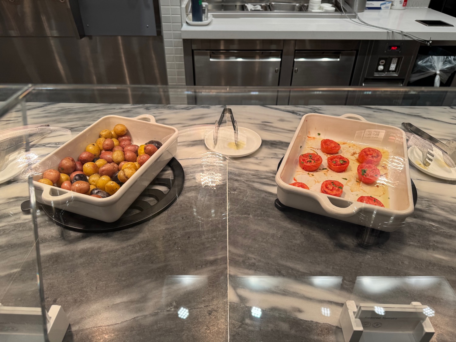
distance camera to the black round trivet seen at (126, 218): 93 centimeters.
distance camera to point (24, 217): 85 centimeters.
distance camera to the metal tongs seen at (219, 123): 119 centimeters.
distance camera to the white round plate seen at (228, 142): 115 centimeters.
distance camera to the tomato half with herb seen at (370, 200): 90 centimeters.
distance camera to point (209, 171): 107 centimeters.
